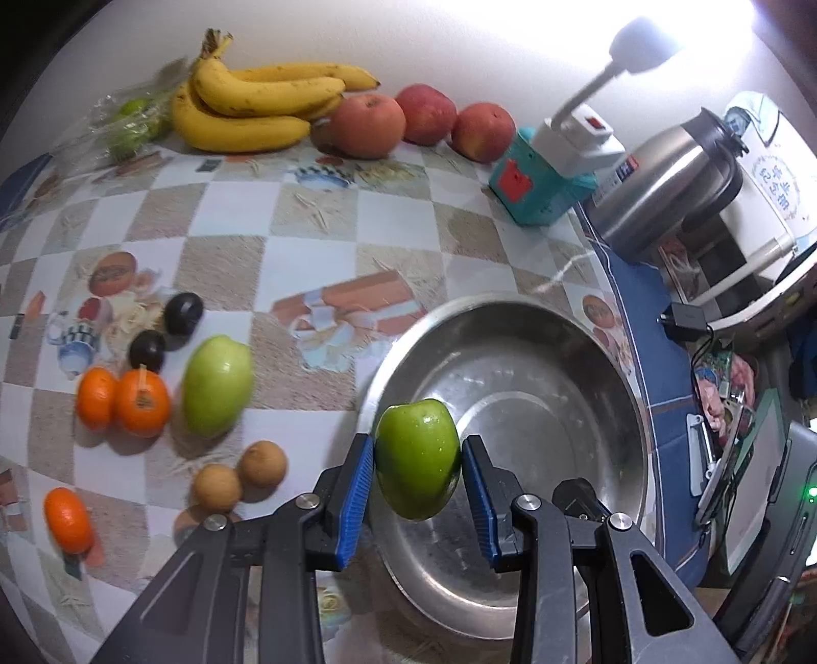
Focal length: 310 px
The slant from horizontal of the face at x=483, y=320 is 53°.
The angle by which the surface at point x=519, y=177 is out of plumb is 3°.
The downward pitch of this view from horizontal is 60°.
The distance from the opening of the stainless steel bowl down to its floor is 0.031 m.
